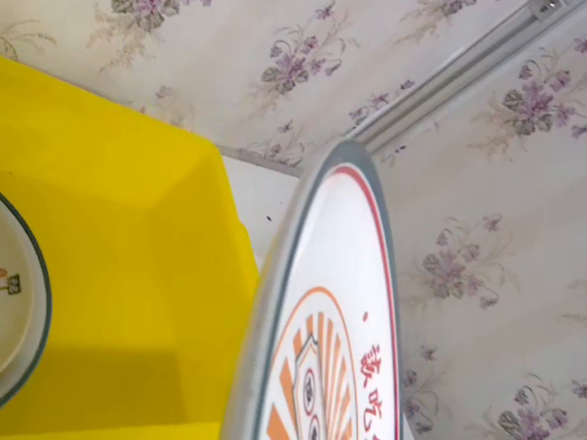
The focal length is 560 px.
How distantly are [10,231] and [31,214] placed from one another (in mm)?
56

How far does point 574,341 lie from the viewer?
71.5cm

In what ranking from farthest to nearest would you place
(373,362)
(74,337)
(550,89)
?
1. (550,89)
2. (74,337)
3. (373,362)

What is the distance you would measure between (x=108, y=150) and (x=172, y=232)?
9.7 cm

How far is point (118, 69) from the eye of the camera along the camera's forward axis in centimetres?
56.1

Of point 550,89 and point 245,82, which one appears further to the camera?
point 550,89

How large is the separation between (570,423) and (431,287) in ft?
0.724

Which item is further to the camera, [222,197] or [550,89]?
[550,89]

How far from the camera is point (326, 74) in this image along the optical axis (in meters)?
0.725

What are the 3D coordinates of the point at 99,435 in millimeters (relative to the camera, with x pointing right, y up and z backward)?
(-103, -107, -279)

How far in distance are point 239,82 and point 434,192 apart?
32.9cm

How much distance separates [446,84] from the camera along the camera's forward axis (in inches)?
31.85

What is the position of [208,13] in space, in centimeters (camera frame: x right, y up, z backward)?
(-9.1, 19.6, -56.4)

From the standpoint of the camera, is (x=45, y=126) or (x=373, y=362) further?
(x=45, y=126)

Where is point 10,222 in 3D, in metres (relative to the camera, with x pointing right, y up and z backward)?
(-0.202, -0.001, -0.370)

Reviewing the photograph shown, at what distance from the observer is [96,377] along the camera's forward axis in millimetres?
397

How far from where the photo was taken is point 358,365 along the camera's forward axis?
20.2cm

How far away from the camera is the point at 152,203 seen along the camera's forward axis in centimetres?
51.9

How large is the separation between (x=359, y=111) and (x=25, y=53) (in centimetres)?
47.8

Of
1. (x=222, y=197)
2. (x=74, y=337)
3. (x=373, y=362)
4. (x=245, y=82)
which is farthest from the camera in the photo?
(x=245, y=82)

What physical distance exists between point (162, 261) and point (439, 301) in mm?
450

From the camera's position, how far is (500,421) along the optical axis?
75.1 cm

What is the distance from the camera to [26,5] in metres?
0.458
